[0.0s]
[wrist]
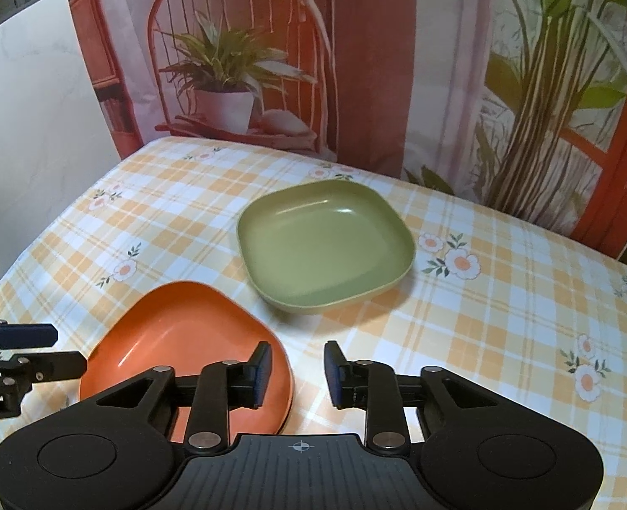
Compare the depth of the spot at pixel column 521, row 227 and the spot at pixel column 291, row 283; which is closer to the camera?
Of the spot at pixel column 521, row 227 and the spot at pixel column 291, row 283, the shallower in depth is the spot at pixel column 291, row 283.
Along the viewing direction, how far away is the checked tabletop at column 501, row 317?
The estimated depth of the checked tabletop at column 501, row 317 from the camera is 24.2 centimetres.
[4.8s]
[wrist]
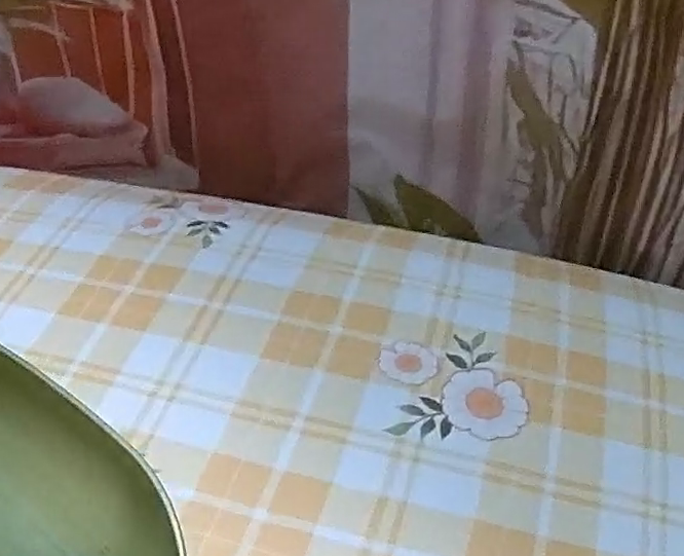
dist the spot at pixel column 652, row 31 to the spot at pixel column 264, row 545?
The actual distance between the spot at pixel column 652, row 31 and the spot at pixel column 264, row 545 is close to 33.0 centimetres.
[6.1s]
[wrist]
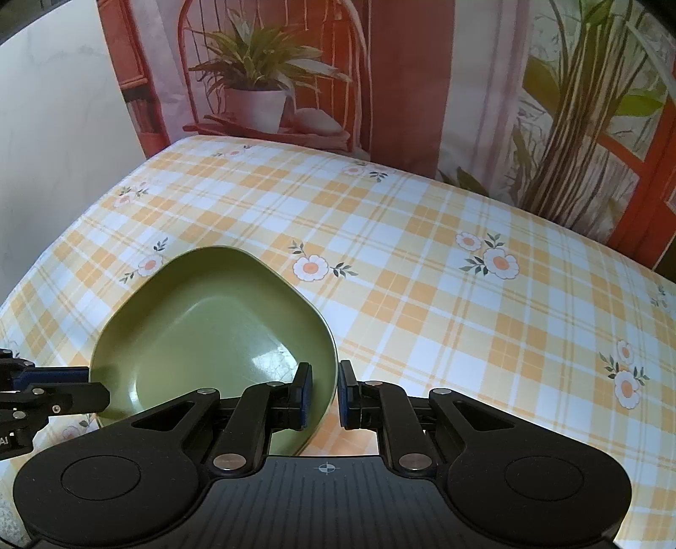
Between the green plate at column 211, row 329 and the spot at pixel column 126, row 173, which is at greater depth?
Between the green plate at column 211, row 329 and the spot at pixel column 126, row 173, the one lying at greater depth is the spot at pixel column 126, row 173.
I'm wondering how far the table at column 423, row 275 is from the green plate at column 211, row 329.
The distance from the green plate at column 211, row 329 to the table at column 423, row 275 is 18.0 centimetres.
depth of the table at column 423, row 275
The range from the camera to the table at column 423, row 275 is 26.4 centimetres.
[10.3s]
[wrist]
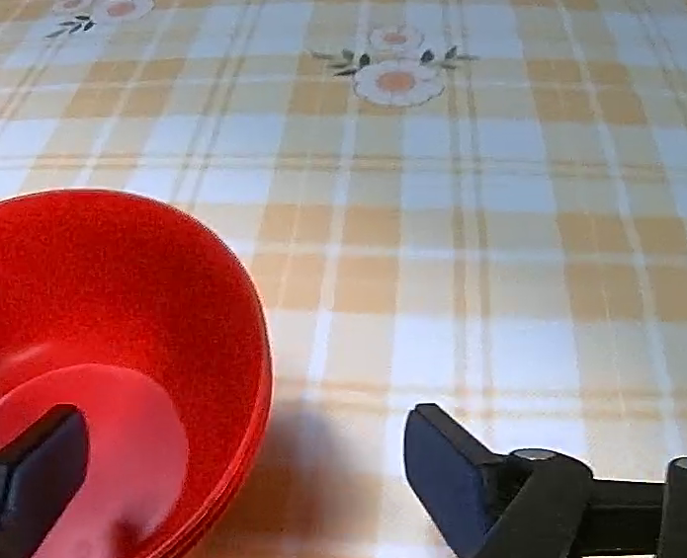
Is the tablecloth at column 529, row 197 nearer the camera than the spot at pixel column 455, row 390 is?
no
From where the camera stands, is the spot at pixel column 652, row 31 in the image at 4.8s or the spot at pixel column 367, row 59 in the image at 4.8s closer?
The nearer to the camera, of the spot at pixel column 652, row 31 in the image at 4.8s and the spot at pixel column 367, row 59 in the image at 4.8s, is the spot at pixel column 652, row 31 in the image at 4.8s.
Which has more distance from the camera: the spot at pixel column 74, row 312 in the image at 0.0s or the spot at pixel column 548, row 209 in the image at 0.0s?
Between the spot at pixel column 548, row 209 in the image at 0.0s and the spot at pixel column 74, row 312 in the image at 0.0s, the one lying at greater depth is the spot at pixel column 548, row 209 in the image at 0.0s.
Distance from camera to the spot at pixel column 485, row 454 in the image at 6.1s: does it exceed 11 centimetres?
no
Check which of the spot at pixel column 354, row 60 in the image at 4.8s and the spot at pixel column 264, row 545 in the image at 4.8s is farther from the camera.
Checking the spot at pixel column 354, row 60 in the image at 4.8s against the spot at pixel column 264, row 545 in the image at 4.8s, the farther from the camera turns out to be the spot at pixel column 354, row 60 in the image at 4.8s.
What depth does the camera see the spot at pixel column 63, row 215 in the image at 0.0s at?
The distance from the camera to the spot at pixel column 63, row 215 in the image at 0.0s is 38.3 centimetres.
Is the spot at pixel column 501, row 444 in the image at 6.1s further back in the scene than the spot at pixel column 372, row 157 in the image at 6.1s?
no
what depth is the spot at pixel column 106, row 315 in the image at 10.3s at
The z-distance from the camera to the spot at pixel column 106, row 315 in the image at 10.3s is 18.2 centimetres.
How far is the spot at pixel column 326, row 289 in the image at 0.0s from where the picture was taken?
The image puts the spot at pixel column 326, row 289 in the image at 0.0s at a depth of 26.9 centimetres.
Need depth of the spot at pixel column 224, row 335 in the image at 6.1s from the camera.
The scene depth at the spot at pixel column 224, row 335 in the image at 6.1s is 16.9 centimetres.
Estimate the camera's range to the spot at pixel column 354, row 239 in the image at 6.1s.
The spot at pixel column 354, row 239 in the image at 6.1s appears at a camera distance of 29.4 centimetres.
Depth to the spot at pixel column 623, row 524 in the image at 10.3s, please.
In camera coordinates, the spot at pixel column 623, row 524 in the image at 10.3s has a depth of 8.4 centimetres.
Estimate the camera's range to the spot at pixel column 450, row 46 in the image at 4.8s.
Along the camera's viewing axis, the spot at pixel column 450, row 46 in the image at 4.8s is 43.2 centimetres out.
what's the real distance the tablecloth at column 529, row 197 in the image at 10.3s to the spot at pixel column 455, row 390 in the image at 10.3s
The tablecloth at column 529, row 197 in the image at 10.3s and the spot at pixel column 455, row 390 in the image at 10.3s are 9.0 centimetres apart.
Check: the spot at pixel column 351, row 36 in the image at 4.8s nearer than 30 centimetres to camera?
no
